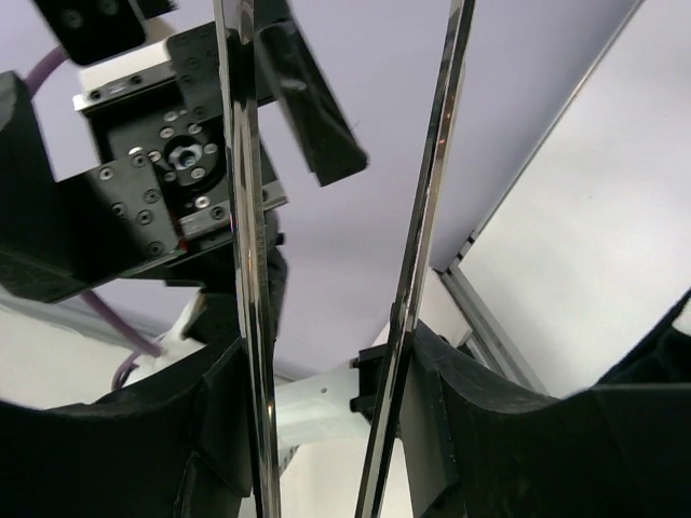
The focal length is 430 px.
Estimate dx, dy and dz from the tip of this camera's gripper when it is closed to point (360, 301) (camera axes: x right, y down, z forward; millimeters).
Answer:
(26, 46, 559)

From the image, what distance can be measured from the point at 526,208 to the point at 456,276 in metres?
0.136

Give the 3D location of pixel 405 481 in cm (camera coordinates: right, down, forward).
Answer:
(7.4, 28.2, 54.5)

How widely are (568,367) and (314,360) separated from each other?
466mm

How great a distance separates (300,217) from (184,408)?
1.873 feet

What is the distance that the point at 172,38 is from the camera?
8.06 inches

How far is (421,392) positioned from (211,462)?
1.75 inches

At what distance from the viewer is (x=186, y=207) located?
19.8 centimetres

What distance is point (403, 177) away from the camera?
61.6cm

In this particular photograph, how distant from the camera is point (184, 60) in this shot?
0.202m

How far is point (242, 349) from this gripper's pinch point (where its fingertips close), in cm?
4.9

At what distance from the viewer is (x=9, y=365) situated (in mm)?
598

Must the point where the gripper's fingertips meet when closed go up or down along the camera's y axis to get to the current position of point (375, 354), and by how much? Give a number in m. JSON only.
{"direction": "down", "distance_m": 0.071}

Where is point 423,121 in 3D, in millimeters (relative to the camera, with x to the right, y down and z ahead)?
(104, -192, 582)

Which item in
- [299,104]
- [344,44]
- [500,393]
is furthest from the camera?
[344,44]

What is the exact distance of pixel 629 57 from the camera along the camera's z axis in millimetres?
460

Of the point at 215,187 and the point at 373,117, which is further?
the point at 373,117

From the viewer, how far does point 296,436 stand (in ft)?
1.399

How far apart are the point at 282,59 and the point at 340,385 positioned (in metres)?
0.313

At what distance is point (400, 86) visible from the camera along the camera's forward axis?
0.560 metres

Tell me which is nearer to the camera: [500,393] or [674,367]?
[500,393]

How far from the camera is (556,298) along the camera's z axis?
1.371ft

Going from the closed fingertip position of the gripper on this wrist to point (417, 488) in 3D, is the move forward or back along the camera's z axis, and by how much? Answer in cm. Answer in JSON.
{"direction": "back", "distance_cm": 4.7}

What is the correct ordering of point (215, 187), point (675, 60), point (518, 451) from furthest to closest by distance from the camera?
point (675, 60), point (215, 187), point (518, 451)

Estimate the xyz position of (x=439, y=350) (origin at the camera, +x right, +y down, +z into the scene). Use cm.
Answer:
(2.2, 2.1, 10.1)

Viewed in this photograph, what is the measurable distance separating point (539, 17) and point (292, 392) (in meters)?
0.545

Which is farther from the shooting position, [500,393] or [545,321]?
[545,321]
